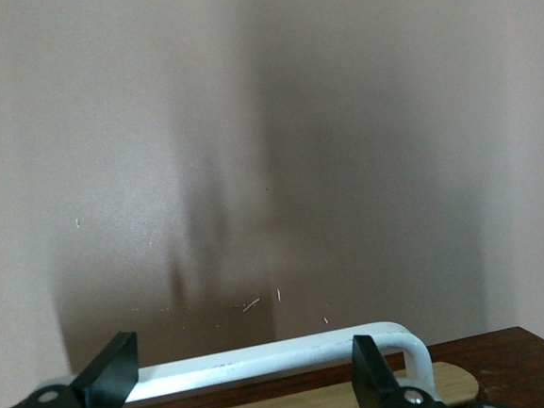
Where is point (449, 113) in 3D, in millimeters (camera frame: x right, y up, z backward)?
(148, 76, -306)

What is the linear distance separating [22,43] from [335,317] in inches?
12.52

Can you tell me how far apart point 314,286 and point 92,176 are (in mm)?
196

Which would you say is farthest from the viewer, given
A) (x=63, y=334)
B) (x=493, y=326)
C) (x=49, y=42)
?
(x=493, y=326)

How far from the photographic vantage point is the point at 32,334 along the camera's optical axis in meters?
0.280

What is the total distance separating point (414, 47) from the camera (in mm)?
296

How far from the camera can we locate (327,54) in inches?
11.29

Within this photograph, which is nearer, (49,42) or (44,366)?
(49,42)

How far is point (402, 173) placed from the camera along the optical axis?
0.306 m

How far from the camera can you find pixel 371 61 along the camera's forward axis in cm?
29.2

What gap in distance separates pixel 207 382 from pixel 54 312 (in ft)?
0.629

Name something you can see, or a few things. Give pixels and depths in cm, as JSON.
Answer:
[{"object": "handle", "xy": [275, 357], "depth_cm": 15.7}]

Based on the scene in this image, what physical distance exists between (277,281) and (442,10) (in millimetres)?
258

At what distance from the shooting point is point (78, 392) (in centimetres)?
11.2

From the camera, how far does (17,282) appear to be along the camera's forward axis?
0.900 feet

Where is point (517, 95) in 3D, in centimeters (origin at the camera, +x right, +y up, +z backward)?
(21.0, 9.3, -31.2)

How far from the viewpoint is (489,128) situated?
0.313 m

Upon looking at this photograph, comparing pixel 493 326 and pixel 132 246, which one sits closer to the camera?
pixel 132 246
